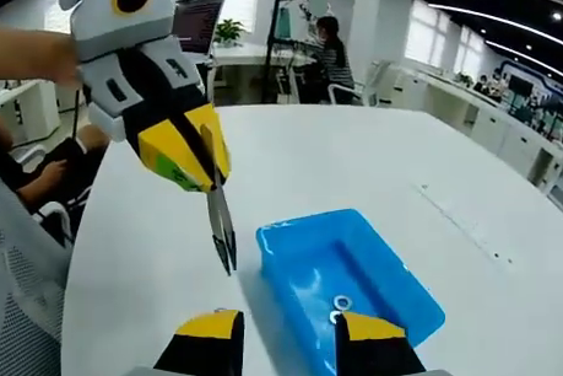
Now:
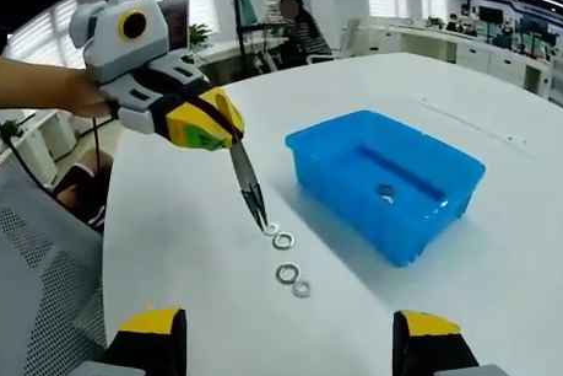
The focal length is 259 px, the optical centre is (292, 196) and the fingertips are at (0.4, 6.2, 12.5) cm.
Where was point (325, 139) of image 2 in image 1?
[299, 236]
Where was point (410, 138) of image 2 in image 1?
[386, 260]
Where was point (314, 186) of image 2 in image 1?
[274, 281]
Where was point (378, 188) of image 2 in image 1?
[335, 302]
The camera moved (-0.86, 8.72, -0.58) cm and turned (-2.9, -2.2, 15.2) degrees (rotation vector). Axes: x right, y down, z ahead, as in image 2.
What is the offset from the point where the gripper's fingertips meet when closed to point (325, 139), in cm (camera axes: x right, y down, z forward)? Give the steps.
Same point in image 1: (299, 236)
Lens distortion: small
Corrected for the turn = (299, 236) rotated by (2.9, 2.2, -15.2) degrees = (317, 218)
Disparity in y = 218 - 139 = 79 px
Pixels from centre = 218 - 196 = 22 px
Depth = (focal length * move down - pixels from centre * move ahead) / disparity = (259 * 8.72 - 22 * (-0.58)) / 79 = (2258.48 - (-12.76)) / 79 = 2271.24 / 79 = 28.7 cm
Right of the camera = (x - centre x) * depth / focal length = (325 - 292) * 28.7 / 259 = 3.7 cm
Down from the camera = (y - centre y) * depth / focal length = (139 - 196) * 28.7 / 259 = -6.3 cm
Offset = (right, down, depth) - fingertips = (3.7, -6.3, 28.7) - (0.4, 6.2, 12.5) = (3.3, -12.5, 16.2) cm
Between the fingers? no
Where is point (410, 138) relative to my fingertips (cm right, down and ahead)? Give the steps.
Same point in image 1: (386, 260)
Lens distortion: too large to triangulate
Depth: about 25.6 cm
Right of the camera: about 12.8 cm
Down from the camera: about -6.3 cm
Offset = (right, down, depth) - fingertips = (12.8, -6.3, 25.6) - (0.4, 6.2, 12.5) = (12.4, -12.5, 13.1) cm
Between the fingers? no
